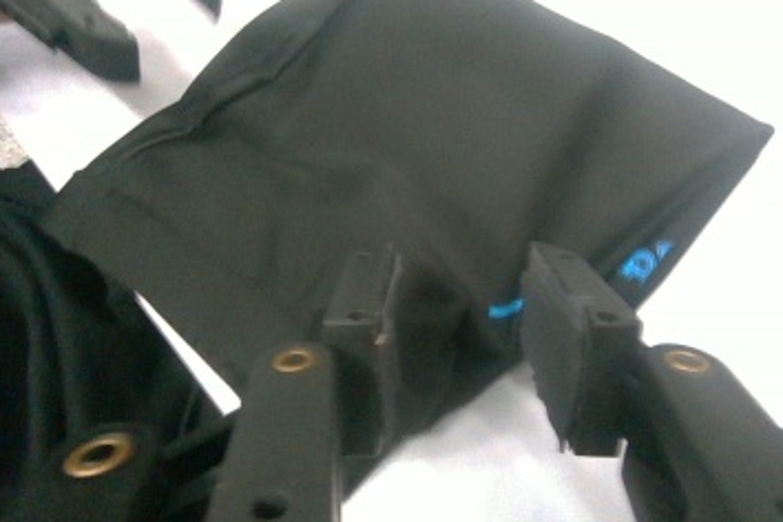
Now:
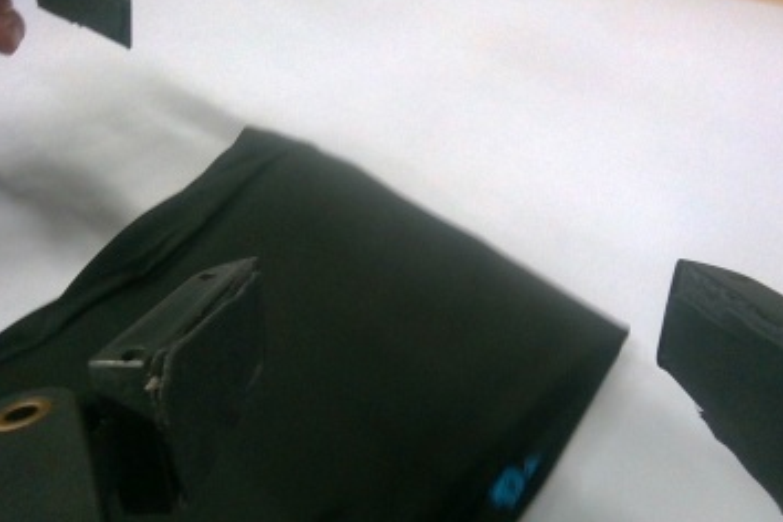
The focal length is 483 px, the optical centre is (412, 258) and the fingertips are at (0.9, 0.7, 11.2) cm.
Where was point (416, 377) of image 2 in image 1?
[543, 168]
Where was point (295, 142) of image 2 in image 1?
out of view
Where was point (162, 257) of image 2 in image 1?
[288, 58]
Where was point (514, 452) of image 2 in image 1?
[645, 236]
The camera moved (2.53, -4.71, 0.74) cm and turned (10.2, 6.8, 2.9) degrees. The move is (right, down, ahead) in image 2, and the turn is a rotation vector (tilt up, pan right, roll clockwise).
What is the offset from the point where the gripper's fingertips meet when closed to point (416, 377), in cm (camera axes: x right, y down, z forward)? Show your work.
Match in image 1: (543, 168)
Lens distortion: small
Corrected for the turn = (543, 168) rotated by (-10.2, -6.8, -2.9) degrees = (479, 251)
Shift in y = 251 − 377 = -126 px
Pixels from centre = 251 − 258 = -7 px
Depth = (focal length × move down − pixels from centre × move ahead) / shift = (483 × (-4.71) − (-7) × 0.74) / (-126) = (-2274.93 − (-5.18)) / (-126) = -2269.75 / (-126) = 18.0 cm
Right of the camera = (x − centre x) × depth / focal length = (416 − 412) × 18.0 / 483 = 0.1 cm
Down from the camera = (y − centre y) × depth / focal length = (377 − 258) × 18.0 / 483 = 4.4 cm
From the fingertips = (right, down, depth) − fingertips = (0.1, 4.4, 18.0) − (0.9, 0.7, 11.2) = (-0.8, 3.7, 6.8) cm
Would closing now pinch that exact spot? no
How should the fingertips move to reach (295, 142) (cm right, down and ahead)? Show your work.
Match in image 1: out of view, so can't triangulate
Depth by eye ≈ 26.8 cm
Right of the camera = (x − centre x) × depth / focal length = (295 − 412) × 26.8 / 483 = -6.5 cm
Down from the camera = (y − centre y) × depth / focal length = (142 − 258) × 26.8 / 483 = -6.4 cm
From the fingertips = (right, down, depth) − fingertips = (-6.5, -6.4, 26.8) − (0.9, 0.7, 11.2) = (-7.4, -7.1, 15.6) cm
Would closing now pinch that exact spot? no
